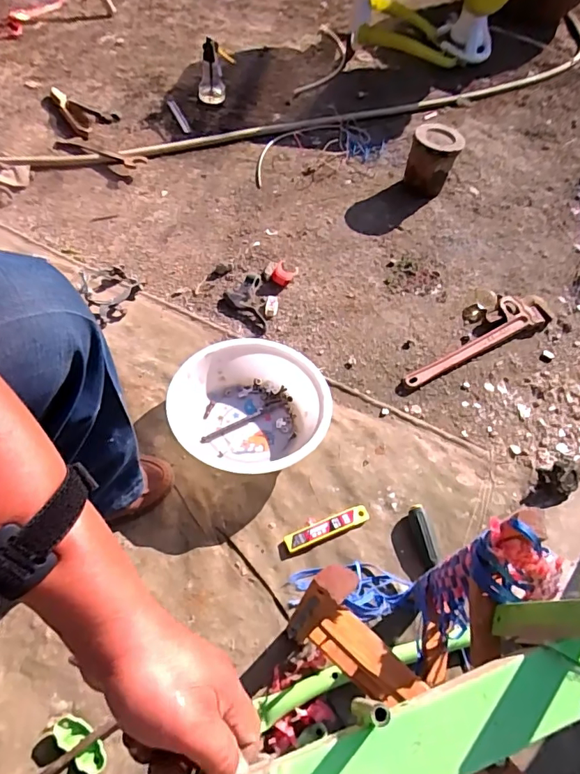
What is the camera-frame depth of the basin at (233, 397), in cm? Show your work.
Edges: (165, 406), (332, 406)
True size parallel to the image plane ~ 27.6 cm
Size in the image = 332 - 165 = 167 px
Focal length ~ 470 px
Depth = focal length * true size / size in the image = 470 * 27.6 / 167 = 77.7 cm
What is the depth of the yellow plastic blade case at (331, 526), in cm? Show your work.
Edges: (285, 547), (367, 510)
True size parallel to the image plane ~ 13.4 cm
Size in the image = sqrt((367 - 285)**2 + (547 - 510)**2) = 90 px
Depth = focal length * true size / size in the image = 470 * 13.4 / 90 = 70.0 cm
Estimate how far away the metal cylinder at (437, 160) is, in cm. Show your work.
Edges: (447, 125), (412, 190)
True size parallel to the image plane ~ 17.8 cm
Size in the image = sqrt((447 - 412)**2 + (190 - 125)**2) = 74 px
Depth = focal length * true size / size in the image = 470 * 17.8 / 74 = 113.1 cm
